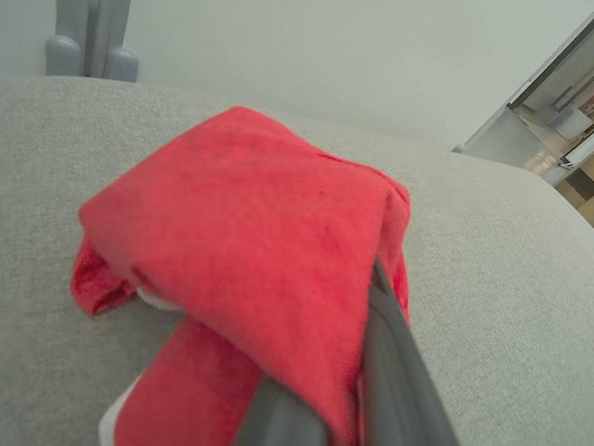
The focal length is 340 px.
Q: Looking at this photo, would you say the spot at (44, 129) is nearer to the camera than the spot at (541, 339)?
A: Yes.
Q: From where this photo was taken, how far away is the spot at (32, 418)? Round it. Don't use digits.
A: Fourteen centimetres.
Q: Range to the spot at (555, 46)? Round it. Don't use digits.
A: Eighty centimetres.
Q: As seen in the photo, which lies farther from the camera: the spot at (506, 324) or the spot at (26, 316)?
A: The spot at (506, 324).
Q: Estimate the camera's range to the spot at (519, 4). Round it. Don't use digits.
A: Sixty-six centimetres.
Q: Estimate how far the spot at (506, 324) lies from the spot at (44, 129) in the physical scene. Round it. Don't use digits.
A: Thirty-seven centimetres.
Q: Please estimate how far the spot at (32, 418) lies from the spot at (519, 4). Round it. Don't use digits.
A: Ninety-six centimetres.
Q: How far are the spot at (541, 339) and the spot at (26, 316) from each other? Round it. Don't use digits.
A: Thirty-six centimetres.
